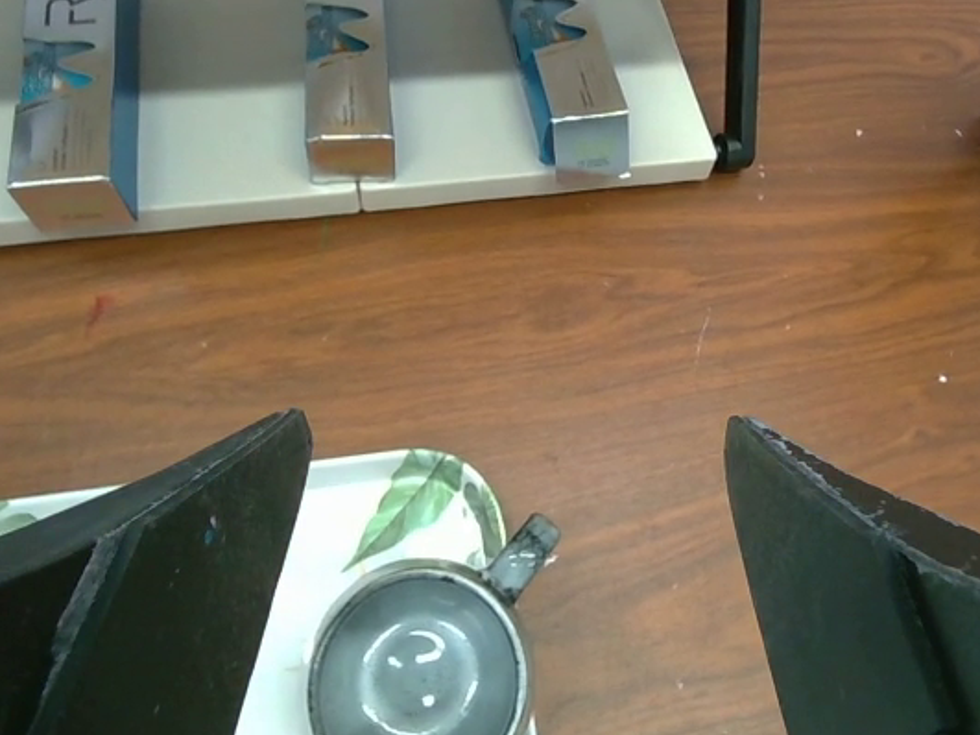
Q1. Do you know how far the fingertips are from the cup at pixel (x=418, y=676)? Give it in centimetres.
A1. around 24.0 cm

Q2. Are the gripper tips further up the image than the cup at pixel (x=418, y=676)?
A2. yes

